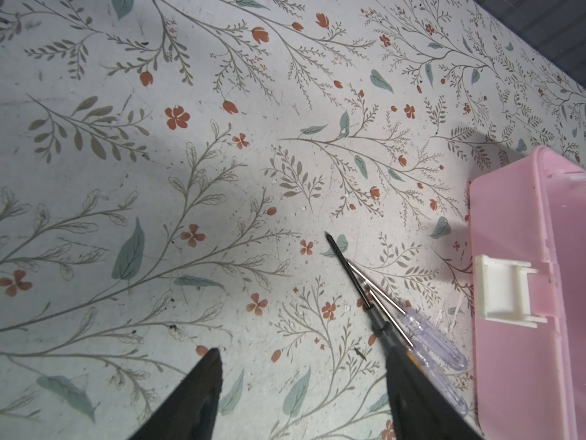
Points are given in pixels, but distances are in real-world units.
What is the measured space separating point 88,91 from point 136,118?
2.9 cm

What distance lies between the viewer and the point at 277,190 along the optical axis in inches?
7.78

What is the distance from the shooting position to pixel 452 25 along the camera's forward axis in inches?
13.16

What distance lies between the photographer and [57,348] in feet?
0.448

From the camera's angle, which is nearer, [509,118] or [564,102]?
[509,118]

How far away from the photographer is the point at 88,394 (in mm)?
138

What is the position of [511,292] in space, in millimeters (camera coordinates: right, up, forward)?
(183, -57, 198)

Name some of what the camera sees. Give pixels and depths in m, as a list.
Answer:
- small screwdrivers (355,278): 0.201 m

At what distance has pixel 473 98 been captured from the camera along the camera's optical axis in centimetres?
32.2

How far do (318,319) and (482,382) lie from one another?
0.588 feet

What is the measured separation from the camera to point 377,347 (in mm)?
204

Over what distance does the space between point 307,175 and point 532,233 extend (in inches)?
7.98

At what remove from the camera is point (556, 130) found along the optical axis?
398 mm

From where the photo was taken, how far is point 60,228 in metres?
0.146

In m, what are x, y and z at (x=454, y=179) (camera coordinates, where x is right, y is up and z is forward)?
(0.188, 0.044, 0.278)

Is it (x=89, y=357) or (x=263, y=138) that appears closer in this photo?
(x=89, y=357)

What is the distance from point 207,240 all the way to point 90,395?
0.317 ft
